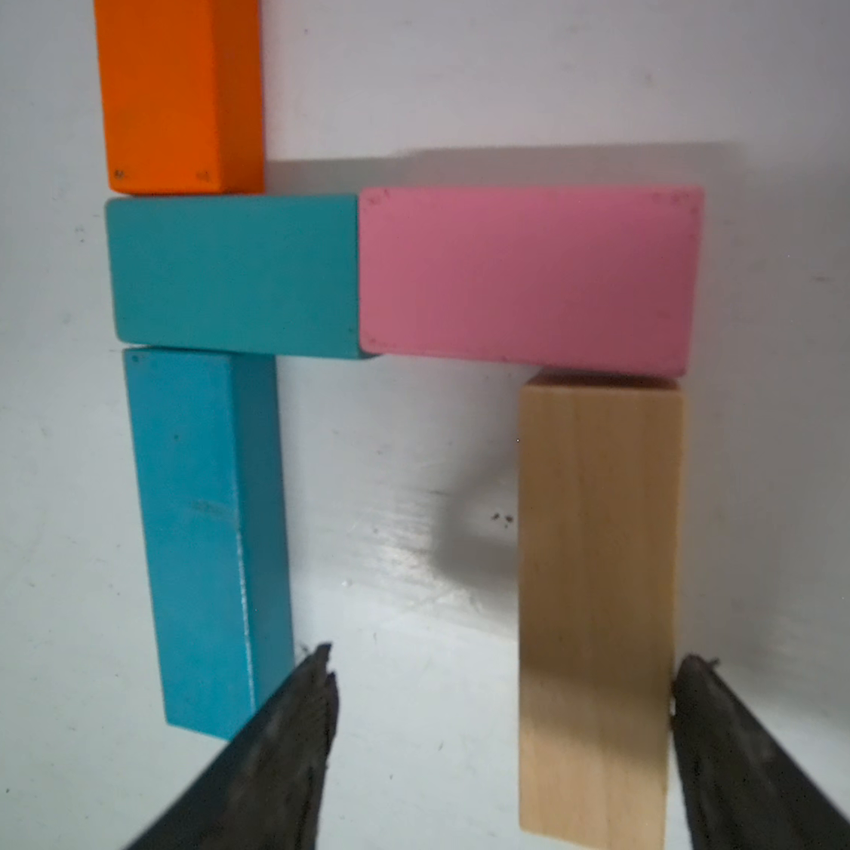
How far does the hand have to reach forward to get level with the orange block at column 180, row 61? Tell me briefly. 5.1 centimeters in the pointing direction.
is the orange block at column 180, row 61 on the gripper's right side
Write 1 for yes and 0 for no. 0
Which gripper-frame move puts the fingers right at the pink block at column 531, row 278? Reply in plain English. Should be 0.2 centimeters to the right, 6.5 centimeters up and 2.6 centimeters forward.
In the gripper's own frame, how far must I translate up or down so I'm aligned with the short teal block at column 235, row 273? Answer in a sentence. The gripper's vertical error to the short teal block at column 235, row 273, expressed in its own frame, is 6.3 centimeters up.
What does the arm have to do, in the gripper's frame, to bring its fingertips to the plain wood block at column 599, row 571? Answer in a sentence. That's 1.5 centimeters to the right, 2.1 centimeters up and 0.7 centimeters forward.
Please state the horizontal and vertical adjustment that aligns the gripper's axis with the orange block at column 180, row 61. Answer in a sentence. To line the gripper up with the orange block at column 180, row 61 in its own frame, it should move 6.4 centimeters to the left and 9.8 centimeters up.
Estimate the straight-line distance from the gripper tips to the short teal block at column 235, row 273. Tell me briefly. My estimate: 9.2 centimeters.
